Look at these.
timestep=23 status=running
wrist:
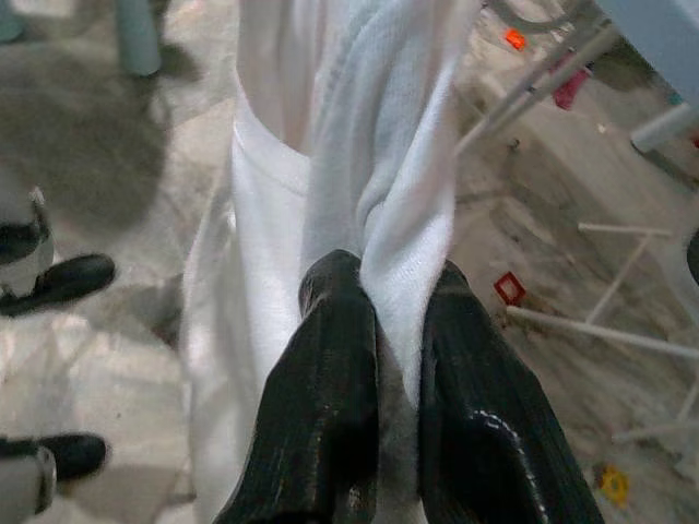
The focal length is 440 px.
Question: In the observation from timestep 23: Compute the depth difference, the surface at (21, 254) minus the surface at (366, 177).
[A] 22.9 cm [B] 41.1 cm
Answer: [B]

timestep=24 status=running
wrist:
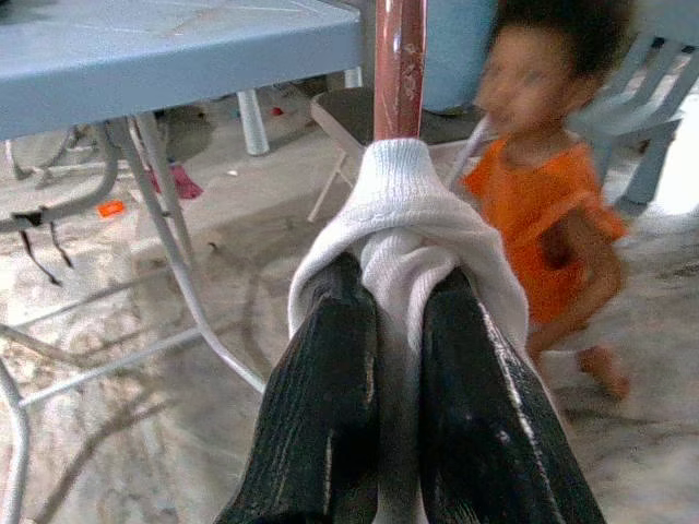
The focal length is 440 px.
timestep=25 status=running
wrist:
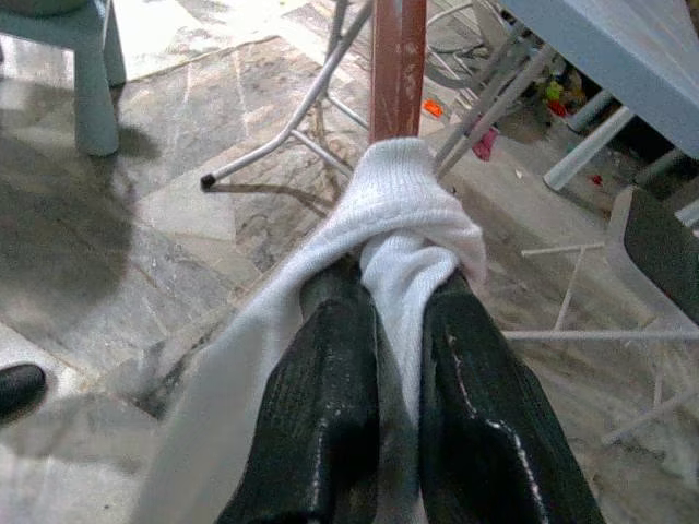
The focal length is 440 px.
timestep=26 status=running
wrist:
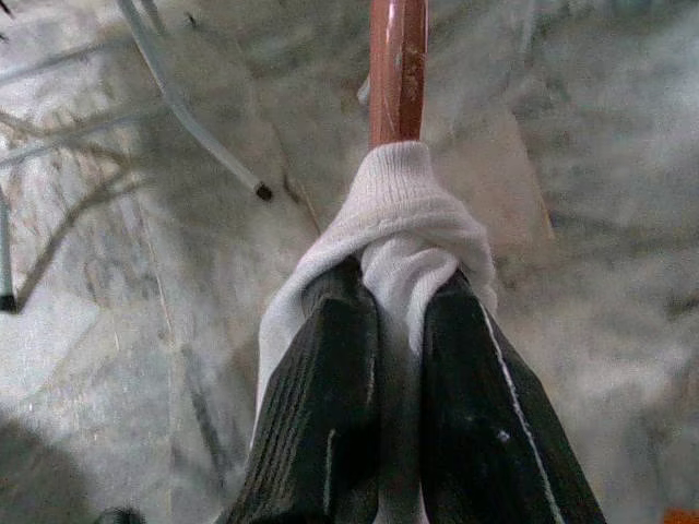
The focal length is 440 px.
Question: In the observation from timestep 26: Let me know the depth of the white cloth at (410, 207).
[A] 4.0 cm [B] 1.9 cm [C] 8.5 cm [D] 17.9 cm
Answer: [C]

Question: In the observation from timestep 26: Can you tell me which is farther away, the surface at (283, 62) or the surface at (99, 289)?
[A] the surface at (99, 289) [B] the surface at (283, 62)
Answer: [B]

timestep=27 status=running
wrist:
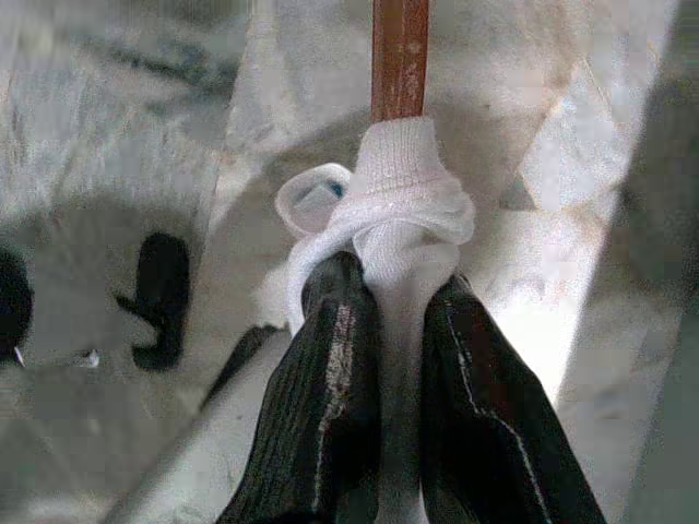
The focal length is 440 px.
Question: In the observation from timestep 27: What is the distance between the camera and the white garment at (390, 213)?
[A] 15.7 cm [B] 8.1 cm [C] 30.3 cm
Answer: [B]

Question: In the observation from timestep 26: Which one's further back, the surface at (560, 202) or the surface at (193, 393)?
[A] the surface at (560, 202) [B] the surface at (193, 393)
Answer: [A]

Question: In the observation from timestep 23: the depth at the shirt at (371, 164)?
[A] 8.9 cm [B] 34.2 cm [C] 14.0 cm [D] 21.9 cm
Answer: [A]

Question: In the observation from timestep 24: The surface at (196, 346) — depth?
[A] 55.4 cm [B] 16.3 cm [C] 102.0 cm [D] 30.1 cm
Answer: [C]

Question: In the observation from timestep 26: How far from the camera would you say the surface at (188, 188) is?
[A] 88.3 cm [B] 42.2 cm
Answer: [A]

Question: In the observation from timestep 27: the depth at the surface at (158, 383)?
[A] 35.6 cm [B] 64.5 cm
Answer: [B]

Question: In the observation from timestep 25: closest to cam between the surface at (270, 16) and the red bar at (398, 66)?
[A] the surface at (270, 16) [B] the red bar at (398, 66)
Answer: [B]

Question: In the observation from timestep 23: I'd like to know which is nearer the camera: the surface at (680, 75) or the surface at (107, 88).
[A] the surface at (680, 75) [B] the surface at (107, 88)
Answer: [A]

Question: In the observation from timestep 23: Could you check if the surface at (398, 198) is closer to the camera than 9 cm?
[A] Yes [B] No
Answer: [A]

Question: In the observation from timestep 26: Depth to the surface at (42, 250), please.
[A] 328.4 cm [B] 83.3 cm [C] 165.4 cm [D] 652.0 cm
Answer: [B]

